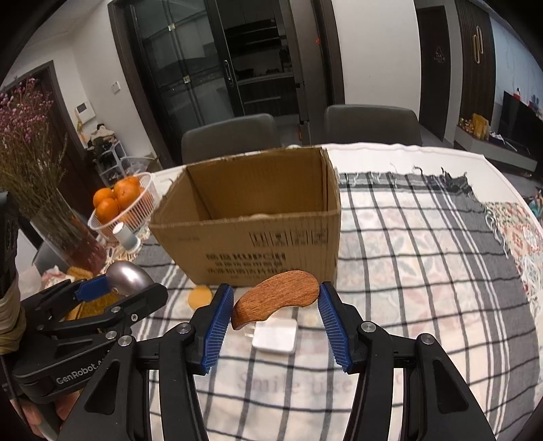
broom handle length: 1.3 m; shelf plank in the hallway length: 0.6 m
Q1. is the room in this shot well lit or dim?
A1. fairly well lit

Q2. Which one's nearer, pixel (207, 341) or the point at (199, 296)? Answer in a sentence.
A2. Of the two, pixel (207, 341) and the point at (199, 296), the one nearest the camera is pixel (207, 341).

Q3. How far from the point at (199, 296) is pixel (207, 341)? Round it. Answer in a sentence.
A3. In the real scene, pixel (207, 341) and the point at (199, 296) are separated by 23 cm, point to point.

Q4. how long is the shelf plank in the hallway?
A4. the shelf plank in the hallway is 0.6 m long.

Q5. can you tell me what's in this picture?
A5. a gripper with blue fingers is holding a brown, rounded object over a table with a checked cloth, with an open cardboard box, a basket of orange fruit and some chairs behind it.

